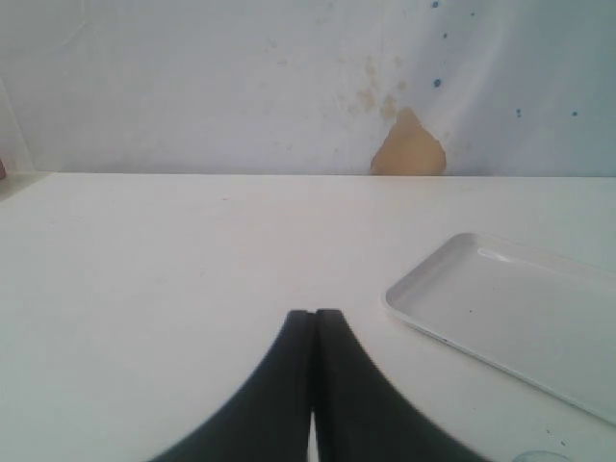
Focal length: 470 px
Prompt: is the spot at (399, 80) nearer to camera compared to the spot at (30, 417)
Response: No.

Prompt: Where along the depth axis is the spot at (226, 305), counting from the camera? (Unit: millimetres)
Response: 453 millimeters.

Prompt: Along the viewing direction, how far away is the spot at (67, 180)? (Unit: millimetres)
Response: 775 millimeters.

